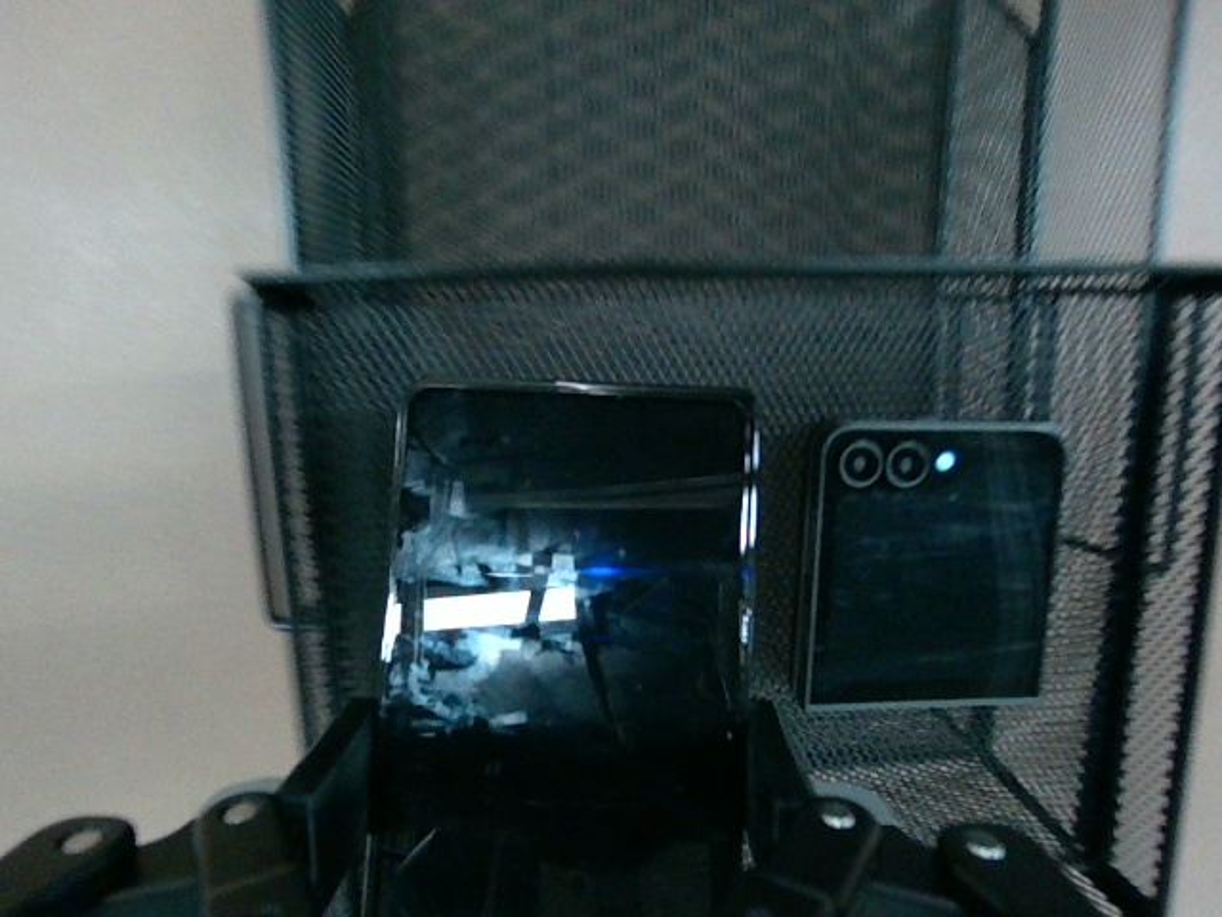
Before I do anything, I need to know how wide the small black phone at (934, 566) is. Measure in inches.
About 2.9 inches.
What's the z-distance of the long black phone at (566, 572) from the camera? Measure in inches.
About 6.4 inches.
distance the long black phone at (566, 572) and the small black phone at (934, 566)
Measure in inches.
About 4.4 inches.
